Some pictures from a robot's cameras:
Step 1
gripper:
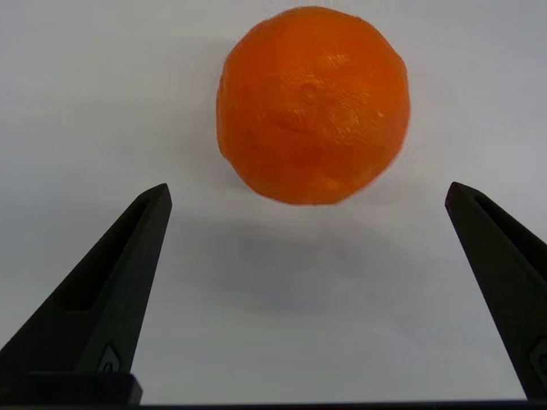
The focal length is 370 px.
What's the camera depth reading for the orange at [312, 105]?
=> About 11.4 cm.
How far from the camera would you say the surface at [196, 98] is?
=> About 18.9 cm.
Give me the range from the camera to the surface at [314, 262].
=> About 19.9 cm.
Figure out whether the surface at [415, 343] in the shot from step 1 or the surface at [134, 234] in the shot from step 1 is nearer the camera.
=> The surface at [134, 234] in the shot from step 1.
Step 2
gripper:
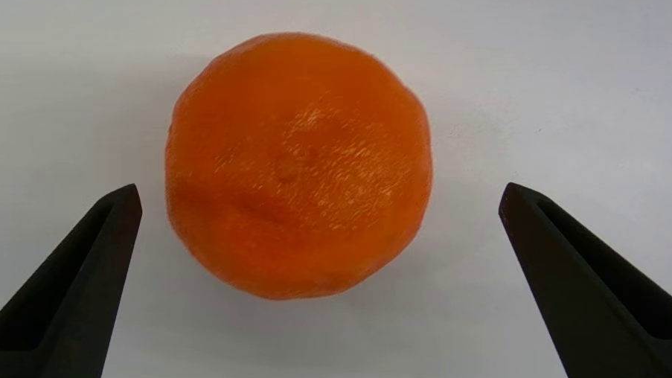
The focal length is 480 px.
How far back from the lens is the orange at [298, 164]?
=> About 10.5 cm.
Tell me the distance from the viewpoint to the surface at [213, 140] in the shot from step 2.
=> About 10.6 cm.
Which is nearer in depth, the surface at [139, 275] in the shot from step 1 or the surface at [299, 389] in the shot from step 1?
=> The surface at [139, 275] in the shot from step 1.
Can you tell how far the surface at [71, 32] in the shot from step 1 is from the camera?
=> About 18.6 cm.
